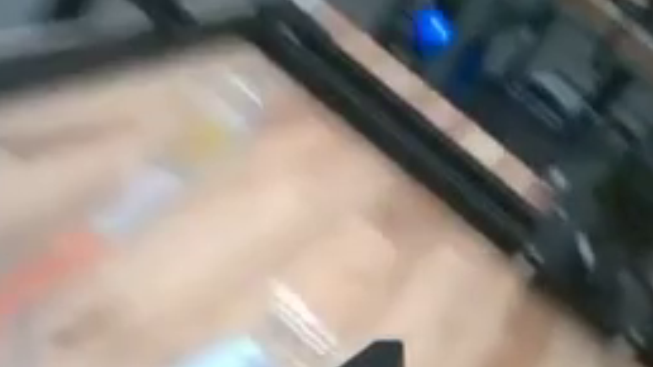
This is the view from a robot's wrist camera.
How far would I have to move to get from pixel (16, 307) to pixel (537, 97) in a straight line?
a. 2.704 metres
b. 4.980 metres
a.

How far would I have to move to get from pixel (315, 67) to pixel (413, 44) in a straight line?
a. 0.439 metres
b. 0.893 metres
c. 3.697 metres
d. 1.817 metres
d.

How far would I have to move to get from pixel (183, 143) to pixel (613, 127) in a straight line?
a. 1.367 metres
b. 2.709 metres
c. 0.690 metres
b.

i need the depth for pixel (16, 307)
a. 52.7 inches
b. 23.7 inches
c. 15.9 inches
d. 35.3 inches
c.

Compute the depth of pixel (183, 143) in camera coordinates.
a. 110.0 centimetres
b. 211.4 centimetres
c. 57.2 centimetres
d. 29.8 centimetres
c.

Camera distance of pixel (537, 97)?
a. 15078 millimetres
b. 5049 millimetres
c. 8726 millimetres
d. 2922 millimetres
d.

